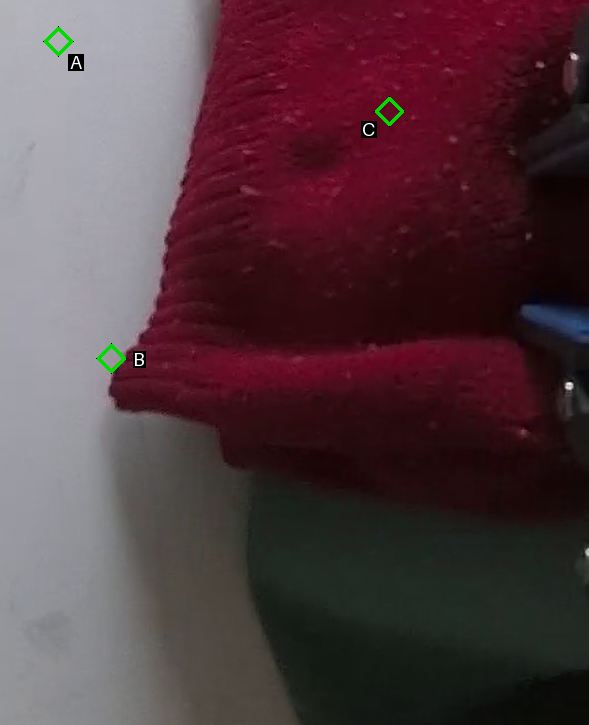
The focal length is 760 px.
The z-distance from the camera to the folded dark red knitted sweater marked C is 7.1 inches.
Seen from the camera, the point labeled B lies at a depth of 9.4 inches.
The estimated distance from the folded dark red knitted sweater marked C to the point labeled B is 4.6 inches.
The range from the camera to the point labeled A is 9.3 inches.
